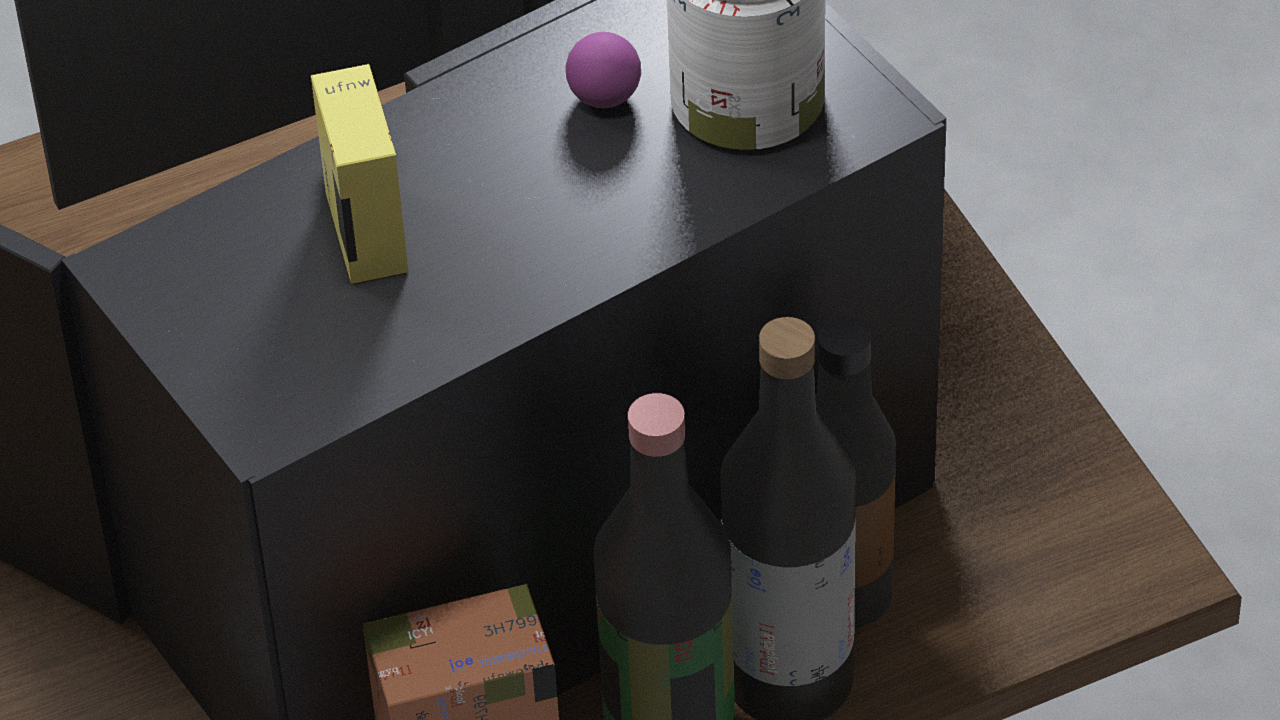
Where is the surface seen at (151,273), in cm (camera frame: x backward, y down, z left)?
(-228.3, -4.7, 26.7)

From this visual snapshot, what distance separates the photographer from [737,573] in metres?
2.37

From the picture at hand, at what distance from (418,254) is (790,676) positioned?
13.64 inches

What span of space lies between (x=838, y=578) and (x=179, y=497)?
376mm

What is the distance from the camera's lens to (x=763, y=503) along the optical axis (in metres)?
2.32

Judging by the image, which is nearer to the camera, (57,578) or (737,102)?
(737,102)

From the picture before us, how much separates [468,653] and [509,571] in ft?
0.27

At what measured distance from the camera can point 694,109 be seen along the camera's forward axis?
231.5 cm

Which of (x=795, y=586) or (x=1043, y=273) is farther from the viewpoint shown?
(x=1043, y=273)

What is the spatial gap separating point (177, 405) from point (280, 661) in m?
0.17

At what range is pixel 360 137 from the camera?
7.271 ft

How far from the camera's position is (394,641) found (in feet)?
7.57

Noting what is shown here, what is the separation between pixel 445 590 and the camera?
7.688 ft

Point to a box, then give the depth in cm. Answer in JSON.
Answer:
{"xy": [360, 173], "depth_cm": 221.1}

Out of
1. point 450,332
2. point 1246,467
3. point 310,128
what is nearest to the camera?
point 450,332

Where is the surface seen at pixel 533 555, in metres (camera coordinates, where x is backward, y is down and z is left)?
(-2.372, 0.111, 0.060)

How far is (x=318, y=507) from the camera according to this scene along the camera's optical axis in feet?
7.31

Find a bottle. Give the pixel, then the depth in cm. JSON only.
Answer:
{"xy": [663, 584], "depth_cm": 228.0}

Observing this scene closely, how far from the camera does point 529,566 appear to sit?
2376 millimetres
